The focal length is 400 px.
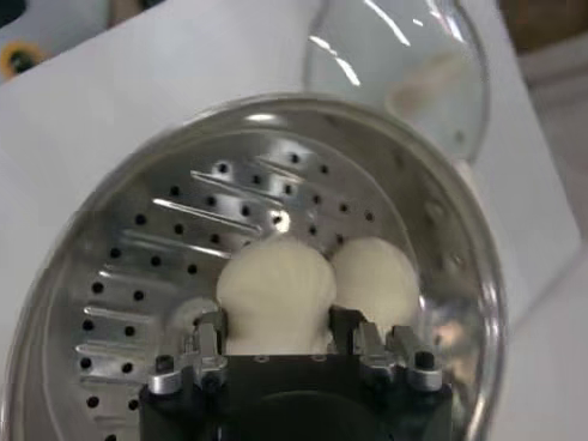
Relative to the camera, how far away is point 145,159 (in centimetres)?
17.5

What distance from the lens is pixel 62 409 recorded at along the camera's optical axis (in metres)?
0.21

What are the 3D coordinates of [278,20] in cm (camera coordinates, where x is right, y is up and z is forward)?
(-1.8, 22.0, 43.9)

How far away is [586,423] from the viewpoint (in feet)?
1.55

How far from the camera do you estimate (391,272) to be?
27.3cm

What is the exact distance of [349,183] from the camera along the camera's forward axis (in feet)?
1.01

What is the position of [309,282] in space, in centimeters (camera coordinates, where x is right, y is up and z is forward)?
(0.9, -3.7, 23.8)

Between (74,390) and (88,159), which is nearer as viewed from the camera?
(74,390)

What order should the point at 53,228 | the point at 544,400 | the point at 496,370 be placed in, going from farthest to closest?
the point at 544,400, the point at 53,228, the point at 496,370

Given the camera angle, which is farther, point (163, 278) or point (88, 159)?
point (88, 159)

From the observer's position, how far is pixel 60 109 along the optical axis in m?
0.34

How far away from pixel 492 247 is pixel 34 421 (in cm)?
29.2

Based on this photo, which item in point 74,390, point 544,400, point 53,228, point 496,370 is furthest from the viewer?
point 544,400

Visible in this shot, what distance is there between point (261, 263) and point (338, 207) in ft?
0.31

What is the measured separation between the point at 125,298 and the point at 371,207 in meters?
0.19

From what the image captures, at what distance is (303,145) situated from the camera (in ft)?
0.94

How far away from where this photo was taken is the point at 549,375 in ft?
1.77

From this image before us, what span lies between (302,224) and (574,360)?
18.77 inches

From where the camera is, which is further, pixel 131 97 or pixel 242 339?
pixel 131 97

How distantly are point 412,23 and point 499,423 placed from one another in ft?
1.71

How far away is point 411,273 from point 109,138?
294 mm

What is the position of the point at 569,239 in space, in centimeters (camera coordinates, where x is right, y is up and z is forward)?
(45.2, -3.1, 68.1)

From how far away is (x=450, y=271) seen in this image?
30.9 cm
